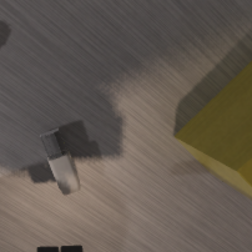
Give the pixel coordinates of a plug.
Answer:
[60, 162]

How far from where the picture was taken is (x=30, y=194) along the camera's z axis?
174mm

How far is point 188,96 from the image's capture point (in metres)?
0.190

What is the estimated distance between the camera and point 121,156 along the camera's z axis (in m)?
0.186

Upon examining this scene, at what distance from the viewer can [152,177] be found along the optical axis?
196 mm

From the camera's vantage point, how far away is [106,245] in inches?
7.80

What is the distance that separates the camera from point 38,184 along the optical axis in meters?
0.174
